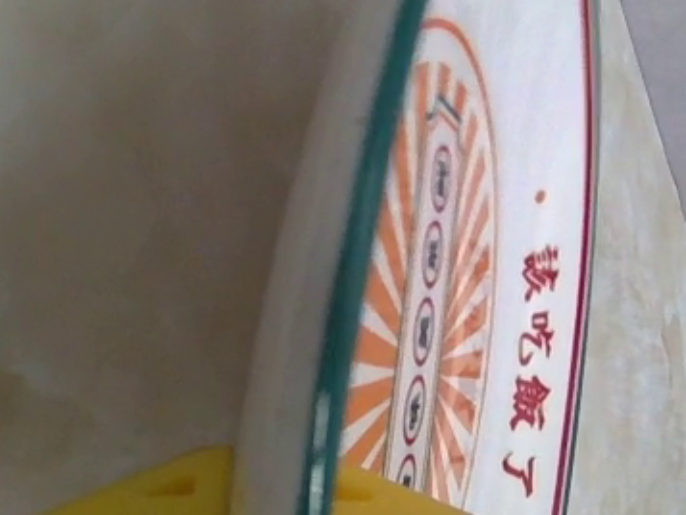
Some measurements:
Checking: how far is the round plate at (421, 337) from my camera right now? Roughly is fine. 0.14 m
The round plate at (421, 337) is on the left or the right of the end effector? right
